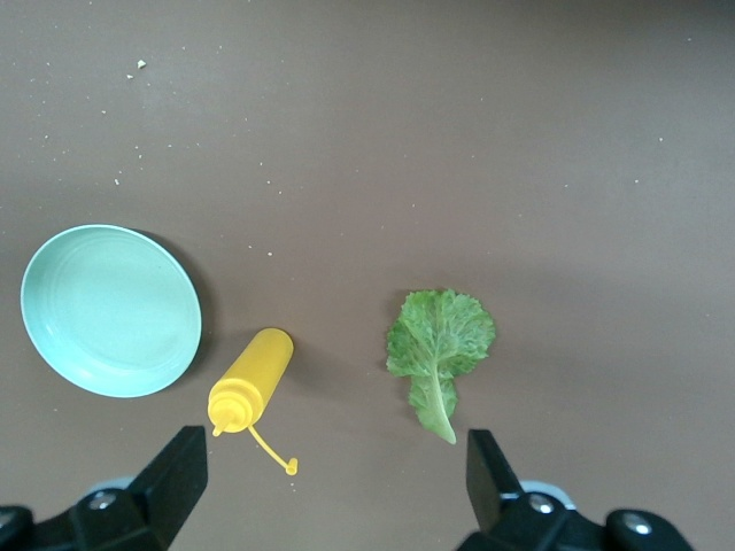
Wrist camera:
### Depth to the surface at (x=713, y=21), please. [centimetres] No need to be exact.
40 centimetres

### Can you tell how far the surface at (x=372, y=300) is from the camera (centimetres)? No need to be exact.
49 centimetres

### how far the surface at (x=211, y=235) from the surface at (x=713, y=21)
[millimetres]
525 millimetres

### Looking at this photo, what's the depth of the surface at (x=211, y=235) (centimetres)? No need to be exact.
48 centimetres

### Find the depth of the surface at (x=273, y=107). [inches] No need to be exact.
17 inches

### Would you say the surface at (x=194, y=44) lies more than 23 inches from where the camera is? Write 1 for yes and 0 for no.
0

